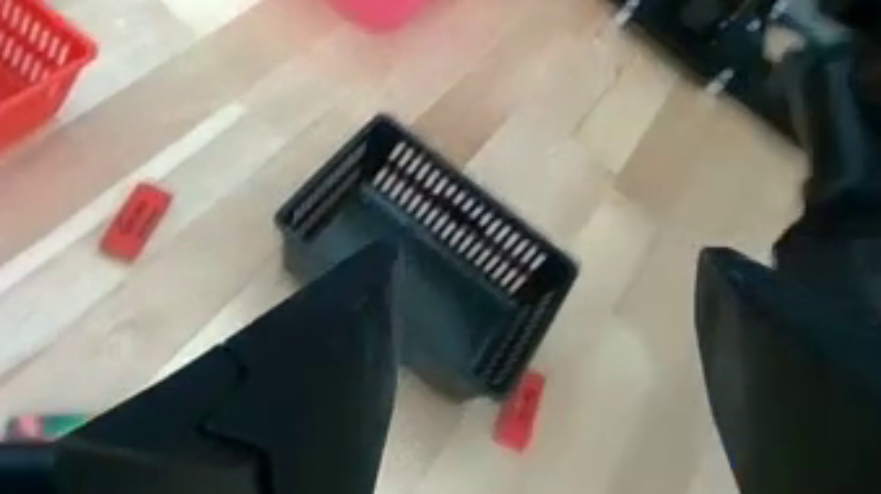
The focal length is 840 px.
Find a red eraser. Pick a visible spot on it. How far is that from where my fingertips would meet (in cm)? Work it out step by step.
Where the fingertips would meet: pixel (546, 281), depth ≈ 11.0 cm
Red eraser: pixel (128, 232), depth ≈ 45.8 cm
Ahead = object depth - fingertip depth = 45.8 - 11.0 = 34.8 cm
Right of the fingertips ≈ -19.6 cm
Down from the fingertips ≈ 3.5 cm
Straight-line distance = √(ahead² + right² + down²) = √(34.8² + (-19.6)² + 3.5²) = 40.1 cm
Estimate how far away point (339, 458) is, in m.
0.076
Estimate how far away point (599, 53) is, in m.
0.751
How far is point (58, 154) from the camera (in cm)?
47.3
